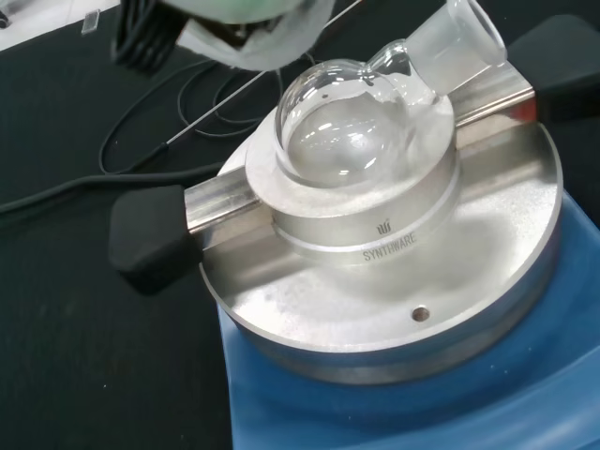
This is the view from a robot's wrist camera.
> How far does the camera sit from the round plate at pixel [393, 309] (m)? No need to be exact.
About 0.21 meters.
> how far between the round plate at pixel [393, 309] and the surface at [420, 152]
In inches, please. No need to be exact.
2 inches or so.
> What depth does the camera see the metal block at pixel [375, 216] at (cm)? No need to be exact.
I'd say 20 centimeters.
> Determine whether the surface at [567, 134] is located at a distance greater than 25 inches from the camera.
no
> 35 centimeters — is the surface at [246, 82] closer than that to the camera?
no
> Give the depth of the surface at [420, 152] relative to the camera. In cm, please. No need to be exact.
20 centimeters or so.
